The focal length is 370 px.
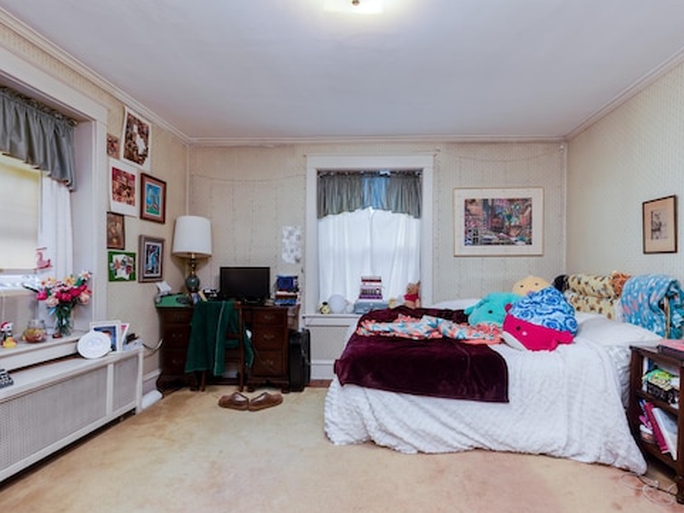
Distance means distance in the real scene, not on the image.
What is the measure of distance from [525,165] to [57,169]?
4.18 metres

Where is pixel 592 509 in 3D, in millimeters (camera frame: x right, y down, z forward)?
(1220, 1231, 1726)

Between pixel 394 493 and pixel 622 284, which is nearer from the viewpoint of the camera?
pixel 394 493

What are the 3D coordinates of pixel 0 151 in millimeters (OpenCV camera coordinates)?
(-2078, -641, 2433)

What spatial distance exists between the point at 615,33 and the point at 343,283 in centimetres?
318

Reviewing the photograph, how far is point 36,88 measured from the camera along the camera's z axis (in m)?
2.47

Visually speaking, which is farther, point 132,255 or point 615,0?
point 132,255

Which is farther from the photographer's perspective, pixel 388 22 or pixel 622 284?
pixel 622 284

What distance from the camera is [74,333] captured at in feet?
9.19

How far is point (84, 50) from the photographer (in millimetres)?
2581

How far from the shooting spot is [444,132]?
3871 millimetres

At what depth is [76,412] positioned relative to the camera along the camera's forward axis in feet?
7.90

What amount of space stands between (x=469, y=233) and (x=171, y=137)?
3288mm

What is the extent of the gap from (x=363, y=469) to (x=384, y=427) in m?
0.30

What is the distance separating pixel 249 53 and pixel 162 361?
2.83m

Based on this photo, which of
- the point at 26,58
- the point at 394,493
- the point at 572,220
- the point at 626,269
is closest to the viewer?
the point at 394,493

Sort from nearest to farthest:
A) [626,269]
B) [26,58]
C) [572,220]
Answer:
1. [26,58]
2. [626,269]
3. [572,220]

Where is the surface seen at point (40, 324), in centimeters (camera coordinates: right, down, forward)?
(-196, 45, 256)

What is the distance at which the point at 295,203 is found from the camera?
4.21 meters

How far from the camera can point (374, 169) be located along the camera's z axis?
4179mm

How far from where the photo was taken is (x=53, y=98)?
102 inches

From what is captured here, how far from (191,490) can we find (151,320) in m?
2.01

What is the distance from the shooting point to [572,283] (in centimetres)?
337
